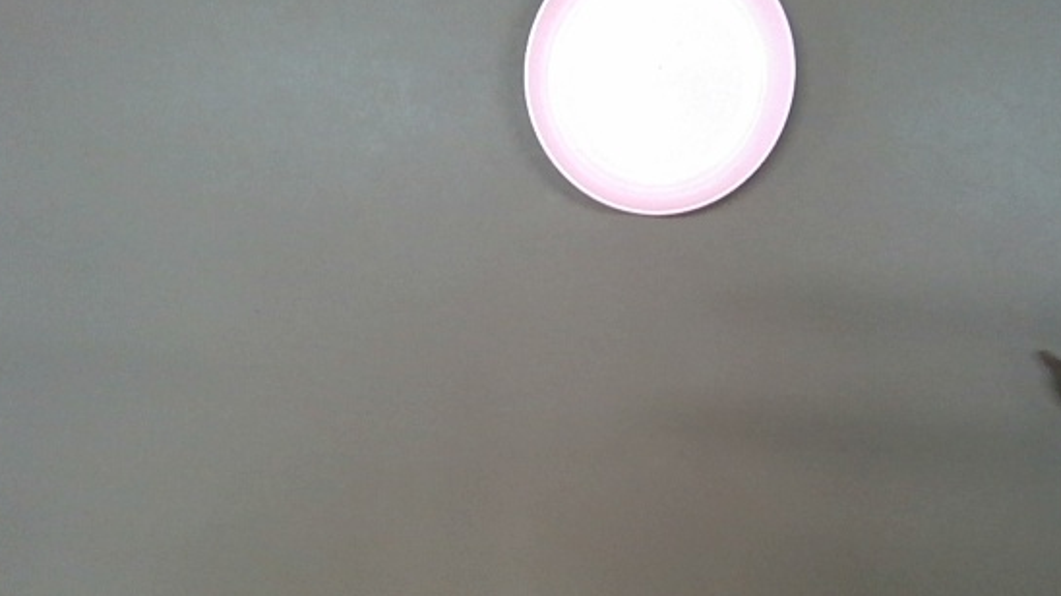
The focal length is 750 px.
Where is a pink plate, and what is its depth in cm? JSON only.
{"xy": [661, 59], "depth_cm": 56.1}
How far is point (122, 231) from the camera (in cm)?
61.6
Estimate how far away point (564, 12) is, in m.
0.548
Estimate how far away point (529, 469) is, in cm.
65.4
